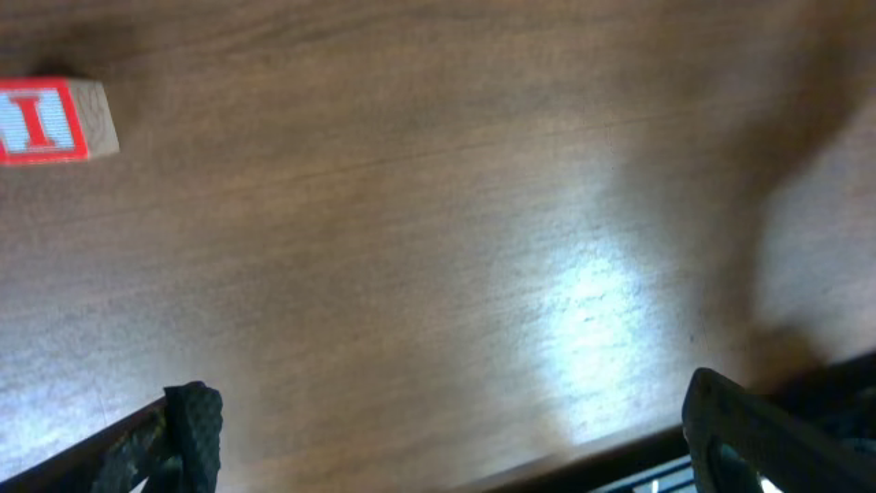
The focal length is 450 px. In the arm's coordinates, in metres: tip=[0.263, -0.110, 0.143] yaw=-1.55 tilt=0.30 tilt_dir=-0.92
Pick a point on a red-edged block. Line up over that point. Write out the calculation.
Red-edged block: pixel (56, 121)
Going straight down, the gripper lands at: (367, 230)
Gap right in the picture ≈ -0.118 m
Gap up in the picture ≈ 0.056 m
Picture right, in the arm's axes = (cos(yaw), sin(yaw)) = (cos(-1.55), sin(-1.55)) = (0.021, -1.000)
Picture up, in the arm's axes = (-sin(yaw), cos(yaw)) = (1.000, 0.021)
Move = gap right × picture right + gap up × picture up = -0.118 × (0.021, -1.000) + 0.056 × (1.000, 0.021) = (0.054, 0.119) m
Target = tip + move = (0.263, -0.110) + (0.054, 0.119) = (0.317, 0.009) m
Length of the move = √(0.054² + 0.119²) = 0.131 m
Lined up to begin with (within 0.02 m)? 0.131 ≥ 0.02, so no
